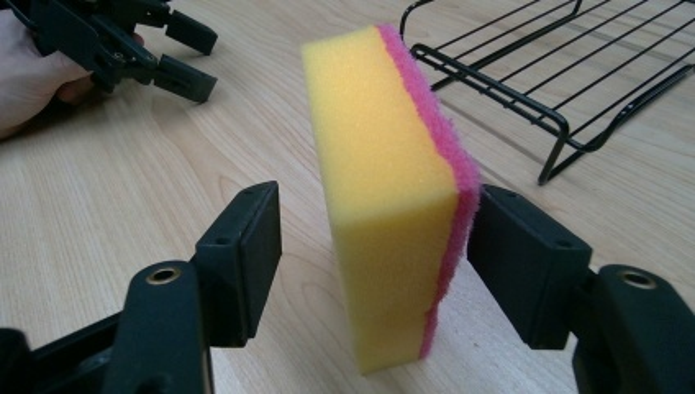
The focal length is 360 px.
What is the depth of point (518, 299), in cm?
8.3
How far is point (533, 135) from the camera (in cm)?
22.6
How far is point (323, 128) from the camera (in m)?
0.082
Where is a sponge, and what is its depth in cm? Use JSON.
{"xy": [399, 171], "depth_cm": 6.9}
